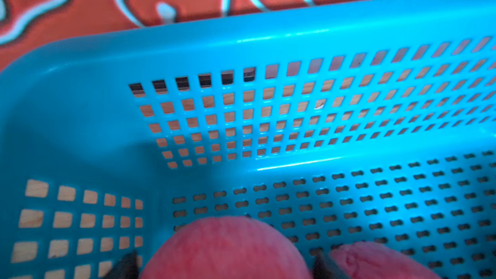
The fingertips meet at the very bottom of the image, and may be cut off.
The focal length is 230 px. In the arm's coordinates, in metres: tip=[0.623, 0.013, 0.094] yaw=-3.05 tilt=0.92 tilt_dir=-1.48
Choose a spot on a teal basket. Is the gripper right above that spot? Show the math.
Teal basket: pixel (93, 84)
Where the gripper would land: (227, 259)
Error right in the image ~ -0.057 m
Error up in the image ~ 0.066 m
Image right, in the arm's axes = (cos(yaw), sin(yaw)) = (cos(-3.05), sin(-3.05)) = (-0.996, -0.091)
Image up, in the arm's axes = (-sin(yaw), cos(yaw)) = (0.091, -0.996)
Move = error right * image right + error up * image up = -0.057 * (-0.996, -0.091) + 0.066 * (0.091, -0.996) = (0.063, -0.061) m
New position = tip + move = (0.623, 0.013) + (0.063, -0.061) = (0.686, -0.048) m
Distance to move = sqrt(0.063**2 + (-0.061)**2) = 0.088 m
Lined up (within 0.02 m)? 0.088 >= 0.02, so no
